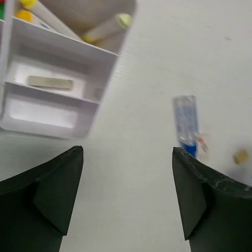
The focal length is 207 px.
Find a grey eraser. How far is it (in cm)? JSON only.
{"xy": [50, 82], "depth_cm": 26.9}
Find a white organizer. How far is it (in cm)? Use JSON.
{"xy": [107, 69], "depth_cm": 22.4}
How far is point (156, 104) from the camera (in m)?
0.364
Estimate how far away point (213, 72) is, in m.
0.409
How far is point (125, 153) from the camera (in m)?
0.353
